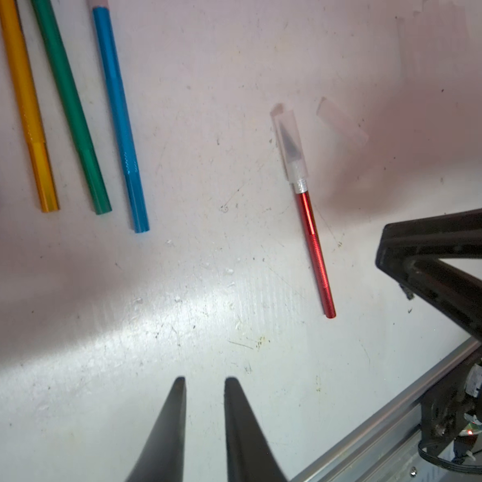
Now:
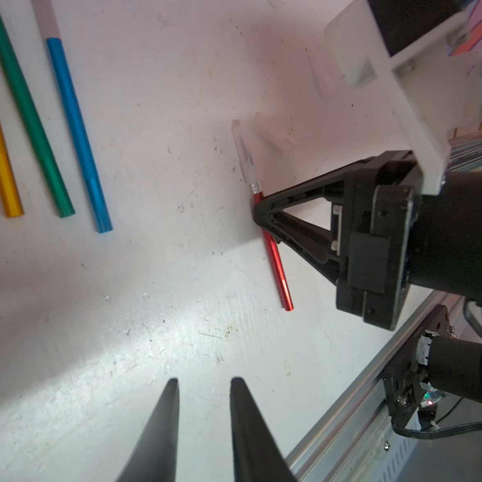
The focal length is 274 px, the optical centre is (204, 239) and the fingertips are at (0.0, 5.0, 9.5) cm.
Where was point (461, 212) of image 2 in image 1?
out of view
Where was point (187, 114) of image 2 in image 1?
[243, 99]
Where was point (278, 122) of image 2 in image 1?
[348, 110]
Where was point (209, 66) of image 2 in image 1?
[275, 40]
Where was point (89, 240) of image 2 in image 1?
[124, 239]
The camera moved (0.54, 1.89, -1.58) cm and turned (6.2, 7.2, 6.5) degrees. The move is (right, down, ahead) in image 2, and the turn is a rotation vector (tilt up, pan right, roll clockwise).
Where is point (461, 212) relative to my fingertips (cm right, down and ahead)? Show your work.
Same point in image 1: out of view, so can't triangulate
Depth by eye ~ 12.4 cm
Right of the camera = (x - centre x) * depth / focal length = (461 - 204) * 12.4 / 274 = 11.6 cm
Down from the camera = (y - centre y) * depth / focal length = (212 - 239) * 12.4 / 274 = -1.2 cm
Offset = (right, down, depth) - fingertips = (11.6, -1.2, 12.4) - (0.0, 5.0, 9.5) = (11.6, -6.2, 2.9) cm
Would closing now pinch that exact spot? no
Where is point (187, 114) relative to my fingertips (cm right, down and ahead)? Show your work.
Same point in image 1: (243, 99)
Lens distortion: small
Without the rotation = (243, 99) rotated by (-6.2, -7.2, -6.5) degrees = (194, 134)
Parallax in y = 134 - 114 = 20 px
Pixels from centre = 134 - 239 = -105 px
Depth = (focal length * move down - pixels from centre * move ahead) / parallax = (274 * 1.89 - (-105) * (-1.58)) / 20 = (517.86 - 165.9) / 20 = 351.96 / 20 = 17.6 cm
Right of the camera ~ -1.1 cm
Down from the camera ~ -7.5 cm
Offset = (right, down, depth) - fingertips = (-1.1, -7.5, 17.6) - (0.0, 5.0, 9.5) = (-1.1, -12.5, 8.1) cm
Would closing now pinch that exact spot? no
